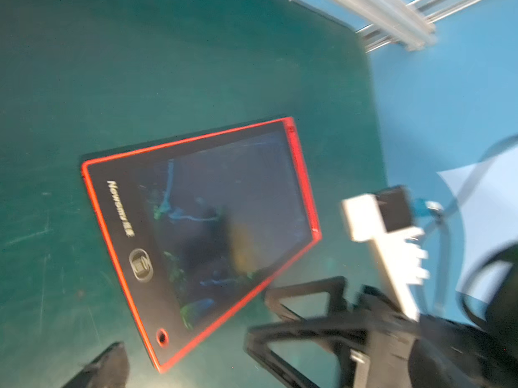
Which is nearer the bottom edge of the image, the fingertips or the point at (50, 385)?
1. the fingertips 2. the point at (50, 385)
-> 2. the point at (50, 385)
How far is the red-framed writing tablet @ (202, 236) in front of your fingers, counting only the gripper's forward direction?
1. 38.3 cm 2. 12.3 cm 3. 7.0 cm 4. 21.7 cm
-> 2. 12.3 cm
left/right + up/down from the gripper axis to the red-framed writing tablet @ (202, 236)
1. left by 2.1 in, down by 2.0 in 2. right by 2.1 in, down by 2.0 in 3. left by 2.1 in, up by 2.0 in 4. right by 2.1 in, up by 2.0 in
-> 1. left by 2.1 in, down by 2.0 in
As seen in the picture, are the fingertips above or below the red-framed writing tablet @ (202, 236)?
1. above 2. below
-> 2. below
